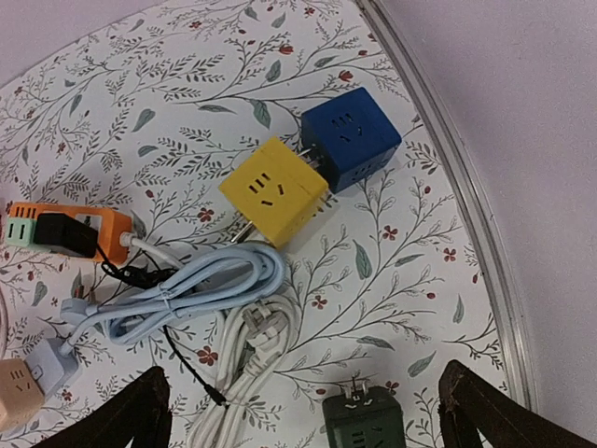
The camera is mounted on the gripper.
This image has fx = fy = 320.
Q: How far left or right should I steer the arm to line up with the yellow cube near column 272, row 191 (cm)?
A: left by 1.9
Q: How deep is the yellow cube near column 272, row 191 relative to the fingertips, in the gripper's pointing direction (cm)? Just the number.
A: 14.9
